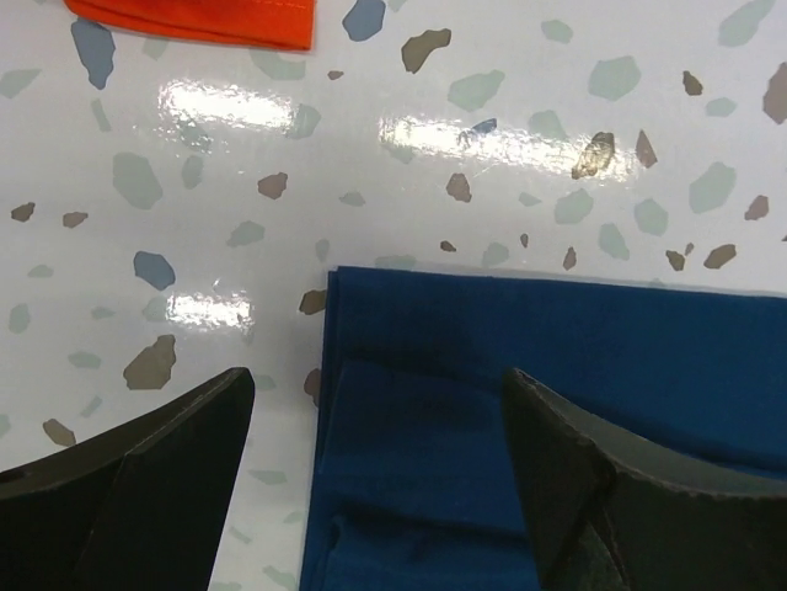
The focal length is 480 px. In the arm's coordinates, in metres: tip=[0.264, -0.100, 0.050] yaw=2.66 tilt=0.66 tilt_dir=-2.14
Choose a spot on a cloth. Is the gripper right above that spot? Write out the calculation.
Cloth: at (266, 24)
Spot straight below the gripper: (372, 346)
Offset right in the picture ≈ -0.035 m
Offset up in the picture ≈ 0.109 m
Picture right, in the arm's axes = (cos(yaw), sin(yaw)) = (cos(2.66), sin(2.66)) = (-0.886, 0.463)
Picture up, in the arm's axes = (-sin(yaw), cos(yaw)) = (-0.463, -0.886)
Move = offset right · picture right + offset up · picture up = -0.035 · (-0.886, 0.463) + 0.109 · (-0.463, -0.886) = (-0.019, -0.113) m
Target = tip + move = (0.264, -0.100) + (-0.019, -0.113) = (0.245, -0.213) m
Length of the move = √((-0.019)² + (-0.113)²) = 0.115 m
Lined up (within 0.02 m)? 0.115 ≥ 0.02, so no
